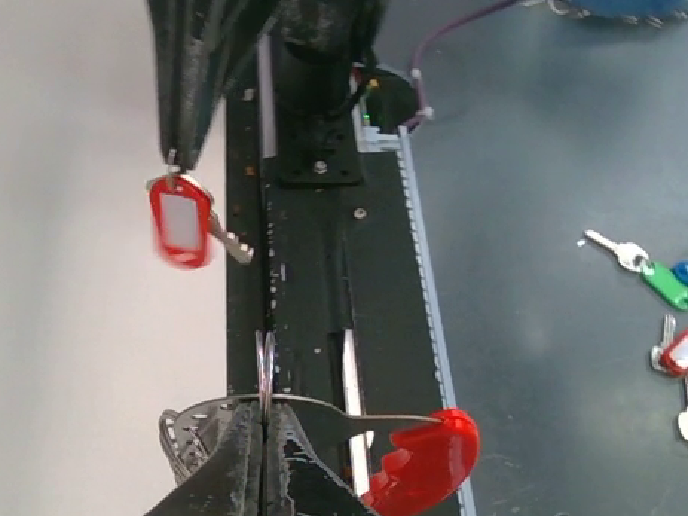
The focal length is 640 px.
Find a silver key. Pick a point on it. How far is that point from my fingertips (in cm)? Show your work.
Where the fingertips would meet: pixel (265, 417), depth ≈ 14.9 cm
Silver key: pixel (629, 253), depth ≈ 52.2 cm
Forward = object depth - fingertip depth = 52.2 - 14.9 = 37.3 cm
Right of the fingertips ≈ 29.5 cm
Down from the fingertips ≈ -9.0 cm
Distance = sqrt(forward^2 + right^2 + down^2) = sqrt(37.3^2 + 29.5^2 + (-9.0)^2) = 48.4 cm
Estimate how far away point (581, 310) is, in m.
0.50
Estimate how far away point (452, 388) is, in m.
0.46
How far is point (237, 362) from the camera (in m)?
0.47
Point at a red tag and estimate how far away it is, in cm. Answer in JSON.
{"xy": [428, 466], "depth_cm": 18.3}
